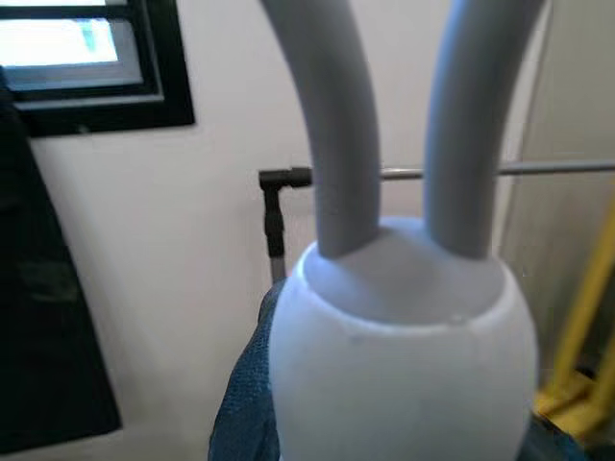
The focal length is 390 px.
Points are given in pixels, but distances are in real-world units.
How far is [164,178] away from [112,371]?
31.1cm

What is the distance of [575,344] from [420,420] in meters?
0.936

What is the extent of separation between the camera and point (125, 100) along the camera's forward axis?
47.6 centimetres

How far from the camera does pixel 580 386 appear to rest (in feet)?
2.900

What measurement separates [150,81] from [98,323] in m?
0.342

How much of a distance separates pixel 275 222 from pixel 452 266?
16.40 inches

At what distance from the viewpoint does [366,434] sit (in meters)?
0.050

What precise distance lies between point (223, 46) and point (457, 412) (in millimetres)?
503

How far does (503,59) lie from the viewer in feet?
0.141

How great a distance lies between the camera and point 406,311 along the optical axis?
51 millimetres

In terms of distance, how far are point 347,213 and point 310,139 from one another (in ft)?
0.038

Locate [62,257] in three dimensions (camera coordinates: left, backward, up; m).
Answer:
(0.312, -0.493, -0.041)

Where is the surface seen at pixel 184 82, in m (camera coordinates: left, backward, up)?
(0.152, -0.481, 0.178)

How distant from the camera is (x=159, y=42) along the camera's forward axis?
0.460 meters

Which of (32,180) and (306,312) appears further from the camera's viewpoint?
(32,180)

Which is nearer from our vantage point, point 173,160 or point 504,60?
point 504,60

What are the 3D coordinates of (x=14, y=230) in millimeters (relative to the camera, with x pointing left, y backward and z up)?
(334, -442, -5)

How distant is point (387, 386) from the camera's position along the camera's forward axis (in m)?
0.050

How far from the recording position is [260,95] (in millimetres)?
504

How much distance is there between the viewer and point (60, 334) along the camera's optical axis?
0.510 metres

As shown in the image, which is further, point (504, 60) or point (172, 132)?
point (172, 132)
